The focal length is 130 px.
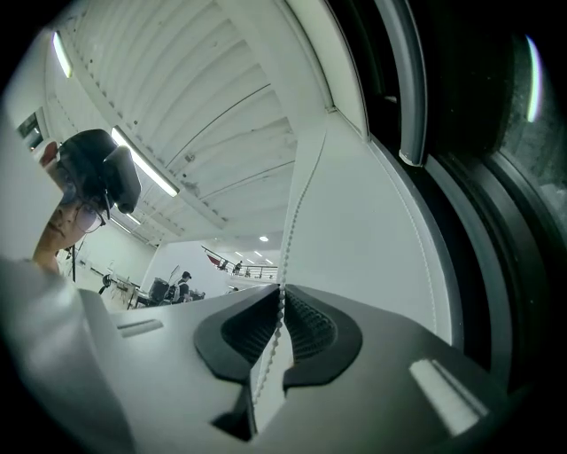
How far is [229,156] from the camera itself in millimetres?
1286

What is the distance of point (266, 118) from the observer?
3.098ft

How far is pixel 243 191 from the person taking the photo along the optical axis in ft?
5.456

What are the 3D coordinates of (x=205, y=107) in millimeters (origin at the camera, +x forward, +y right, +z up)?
(869, -700, 1015)

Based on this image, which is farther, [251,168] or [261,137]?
[251,168]

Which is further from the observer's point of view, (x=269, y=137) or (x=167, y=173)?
(x=167, y=173)

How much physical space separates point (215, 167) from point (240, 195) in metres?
0.485

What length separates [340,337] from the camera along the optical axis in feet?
0.146

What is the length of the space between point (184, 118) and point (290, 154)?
44.84 inches

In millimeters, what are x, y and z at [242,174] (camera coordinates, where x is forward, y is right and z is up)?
(1456, -488, 549)

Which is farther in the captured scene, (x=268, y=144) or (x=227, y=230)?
(x=227, y=230)

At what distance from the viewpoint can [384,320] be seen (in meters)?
0.049

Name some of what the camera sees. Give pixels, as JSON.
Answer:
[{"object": "bead chain", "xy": [299, 204]}, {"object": "white wall", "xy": [372, 239]}, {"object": "strip light", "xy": [146, 164]}]

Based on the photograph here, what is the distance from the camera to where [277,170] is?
1354 millimetres

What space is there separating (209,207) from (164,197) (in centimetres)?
107.6

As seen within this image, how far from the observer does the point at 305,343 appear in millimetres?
71

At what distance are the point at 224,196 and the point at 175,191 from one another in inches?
25.65

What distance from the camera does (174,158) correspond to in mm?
1325
